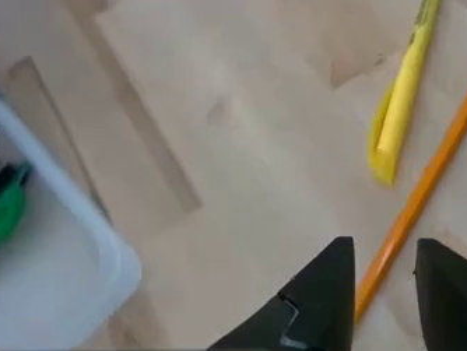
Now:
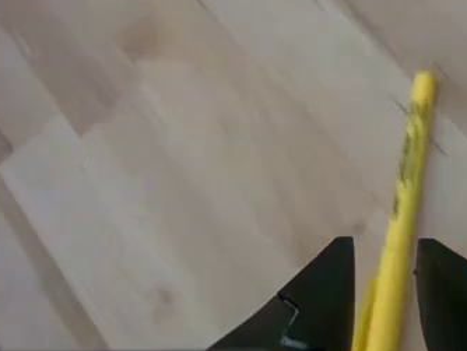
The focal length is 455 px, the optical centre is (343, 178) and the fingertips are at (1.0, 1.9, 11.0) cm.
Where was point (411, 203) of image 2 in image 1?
[424, 36]
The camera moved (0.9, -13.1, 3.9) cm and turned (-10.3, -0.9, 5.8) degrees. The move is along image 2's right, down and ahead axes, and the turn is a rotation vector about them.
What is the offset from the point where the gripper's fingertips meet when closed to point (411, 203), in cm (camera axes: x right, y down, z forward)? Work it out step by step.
In image 1: (424, 36)
Lens distortion: small
With the camera's turn undone = (424, 36) rotated by (10.3, 0.9, -5.8) degrees = (418, -69)
Disparity in y = -69 - 203 = -272 px
Pixels from centre = -69 - 178 = -247 px
Depth = (focal length × move down - pixels from centre × move ahead) / disparity = (455 × (-13.1) - (-247) × 3.9) / (-272) = (-5960.5 - (-963.3)) / (-272) = -4997.2 / (-272) = 18.4 cm
Right of the camera = (x - centre x) × depth / focal length = (411 - 343) × 18.4 / 455 = 2.7 cm
Down from the camera = (y - centre y) × depth / focal length = (203 - 178) × 18.4 / 455 = 1.0 cm
Offset = (right, down, depth) - fingertips = (2.7, 1.0, 18.4) - (1.0, 1.9, 11.0) = (1.7, -0.9, 7.4) cm
Would closing now pinch that exact spot? no
